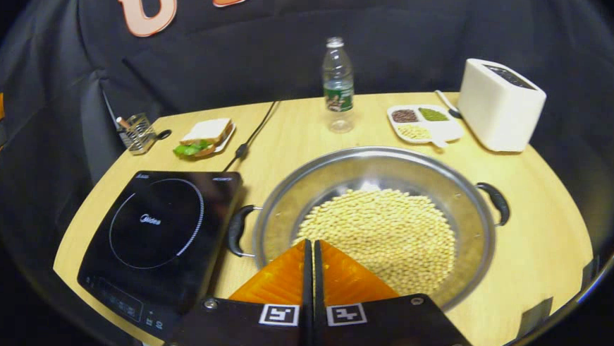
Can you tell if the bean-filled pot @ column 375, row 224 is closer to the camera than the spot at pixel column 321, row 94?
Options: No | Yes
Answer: Yes
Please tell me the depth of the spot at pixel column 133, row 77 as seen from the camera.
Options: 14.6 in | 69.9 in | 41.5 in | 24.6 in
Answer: 24.6 in
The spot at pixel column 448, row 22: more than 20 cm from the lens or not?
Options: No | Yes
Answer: Yes
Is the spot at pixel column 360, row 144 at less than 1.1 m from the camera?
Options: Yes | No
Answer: Yes
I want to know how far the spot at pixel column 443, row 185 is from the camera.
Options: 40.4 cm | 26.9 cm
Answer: 26.9 cm
